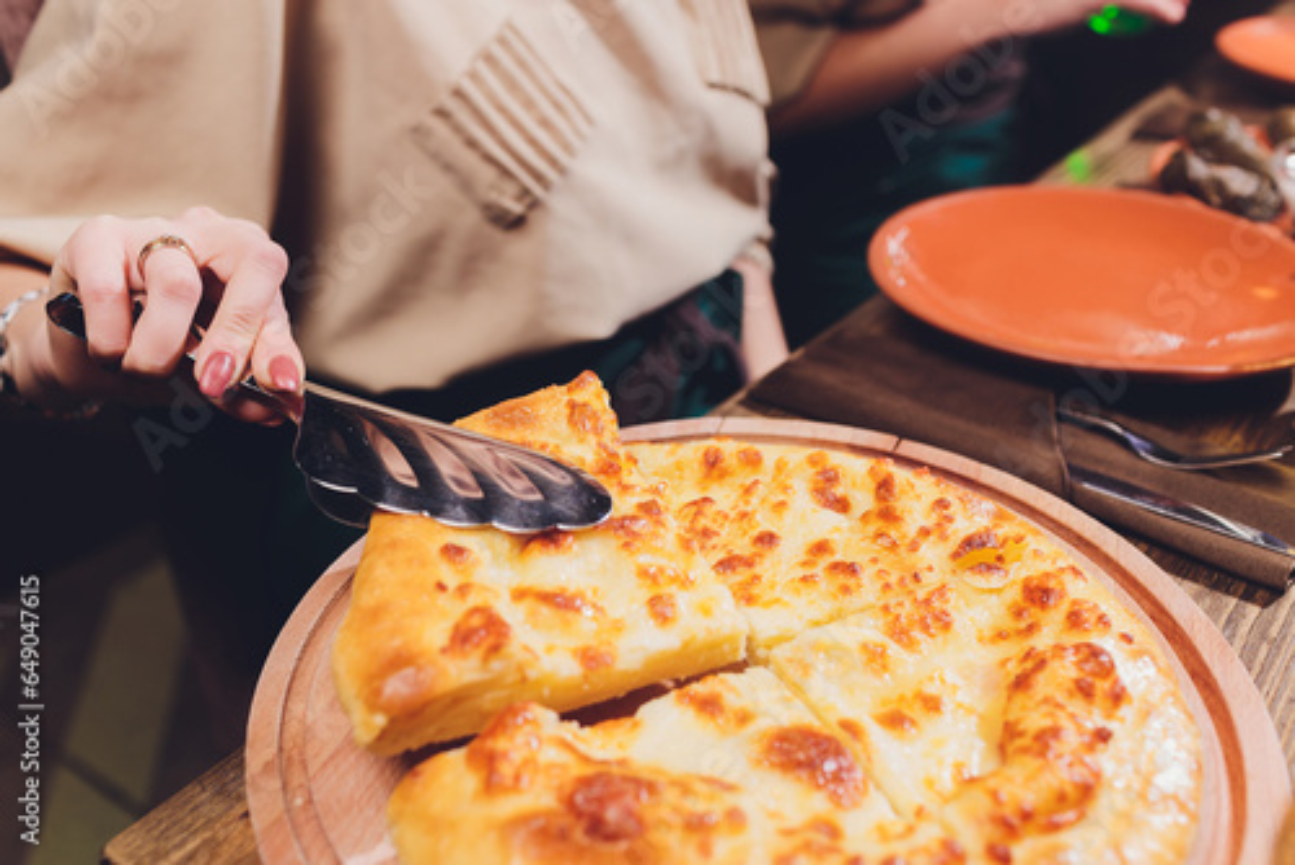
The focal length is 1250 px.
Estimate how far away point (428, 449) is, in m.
0.503
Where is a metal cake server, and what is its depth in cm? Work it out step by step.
Location: (410, 459)
Endpoints: (53, 319), (596, 521)
Apparent size = sqrt((596 - 53)**2 + (521 - 319)**2) = 579 px
Real size ~ 23.0 cm
Depth = focal length * real size / apparent size = 1250 * 23.0 / 579 = 49.7 cm
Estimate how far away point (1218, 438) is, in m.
0.626
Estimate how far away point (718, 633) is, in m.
0.484
